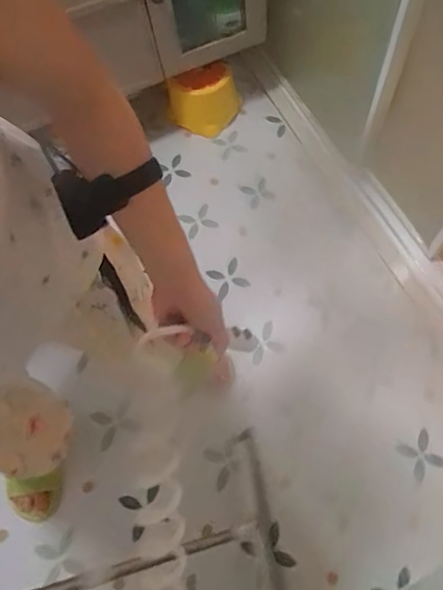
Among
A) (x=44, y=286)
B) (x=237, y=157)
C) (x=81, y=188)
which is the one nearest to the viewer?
(x=81, y=188)

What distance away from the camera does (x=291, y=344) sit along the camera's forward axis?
1.261 meters

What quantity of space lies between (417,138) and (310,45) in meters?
0.523

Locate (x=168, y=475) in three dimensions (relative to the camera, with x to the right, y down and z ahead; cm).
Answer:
(-10.7, 38.3, 118.8)

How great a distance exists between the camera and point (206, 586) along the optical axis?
3.709ft

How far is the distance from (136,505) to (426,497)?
0.632 meters

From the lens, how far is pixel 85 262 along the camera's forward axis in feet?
2.049

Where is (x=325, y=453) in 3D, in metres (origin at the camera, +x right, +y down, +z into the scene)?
(0.246, 0.346, 1.180)

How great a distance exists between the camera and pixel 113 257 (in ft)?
2.301

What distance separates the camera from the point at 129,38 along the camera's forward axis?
1131 mm

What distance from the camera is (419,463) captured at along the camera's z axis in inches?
45.29

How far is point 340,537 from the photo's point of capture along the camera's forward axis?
1.116 m

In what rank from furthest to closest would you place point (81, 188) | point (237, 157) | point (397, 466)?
1. point (237, 157)
2. point (397, 466)
3. point (81, 188)

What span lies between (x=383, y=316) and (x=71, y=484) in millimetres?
831

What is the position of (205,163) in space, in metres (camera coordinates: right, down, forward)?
(-0.044, -0.411, 1.453)

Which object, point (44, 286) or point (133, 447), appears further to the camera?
point (133, 447)

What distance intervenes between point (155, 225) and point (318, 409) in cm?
84.9

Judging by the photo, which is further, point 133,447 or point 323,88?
point 323,88

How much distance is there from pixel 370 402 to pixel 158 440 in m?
0.501

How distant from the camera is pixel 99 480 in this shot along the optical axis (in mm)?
1201

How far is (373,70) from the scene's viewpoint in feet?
4.496

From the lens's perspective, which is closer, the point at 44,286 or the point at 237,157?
the point at 44,286

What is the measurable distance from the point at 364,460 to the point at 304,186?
74.7cm
